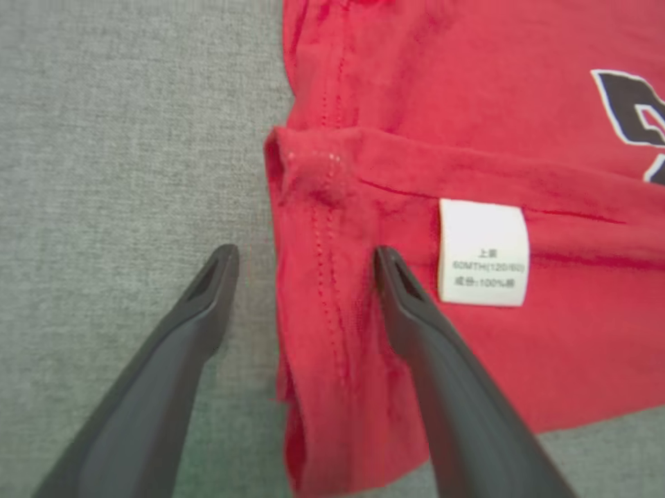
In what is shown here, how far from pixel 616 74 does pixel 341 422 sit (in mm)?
199

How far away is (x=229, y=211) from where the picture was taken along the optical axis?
9.9 centimetres

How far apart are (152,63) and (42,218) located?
6.3 centimetres

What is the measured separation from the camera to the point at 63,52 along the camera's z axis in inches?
4.03

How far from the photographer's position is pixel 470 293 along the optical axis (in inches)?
4.20

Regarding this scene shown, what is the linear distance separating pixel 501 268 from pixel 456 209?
0.073 ft

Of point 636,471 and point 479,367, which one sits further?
point 636,471

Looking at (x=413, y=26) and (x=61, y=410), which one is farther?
(x=413, y=26)

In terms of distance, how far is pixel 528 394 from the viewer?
11.0 centimetres

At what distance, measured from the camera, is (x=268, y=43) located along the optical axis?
120 mm

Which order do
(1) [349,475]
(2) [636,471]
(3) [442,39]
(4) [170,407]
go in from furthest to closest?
(3) [442,39]
(2) [636,471]
(1) [349,475]
(4) [170,407]

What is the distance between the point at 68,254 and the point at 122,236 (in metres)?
0.015

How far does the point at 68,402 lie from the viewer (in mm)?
78

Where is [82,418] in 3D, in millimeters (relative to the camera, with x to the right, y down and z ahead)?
(-62, 43, 79)

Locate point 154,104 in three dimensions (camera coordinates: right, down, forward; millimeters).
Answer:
(-58, -48, 103)

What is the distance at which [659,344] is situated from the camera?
0.122m

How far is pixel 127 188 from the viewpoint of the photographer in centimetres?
9.4

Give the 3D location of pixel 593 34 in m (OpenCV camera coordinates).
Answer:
(0.129, -0.107, 0.170)

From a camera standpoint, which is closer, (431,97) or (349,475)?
(349,475)

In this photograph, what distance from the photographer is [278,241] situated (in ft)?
0.314

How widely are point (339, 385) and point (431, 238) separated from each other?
0.053m

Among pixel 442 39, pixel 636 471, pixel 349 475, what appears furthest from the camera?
pixel 442 39

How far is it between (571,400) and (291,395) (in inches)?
3.53
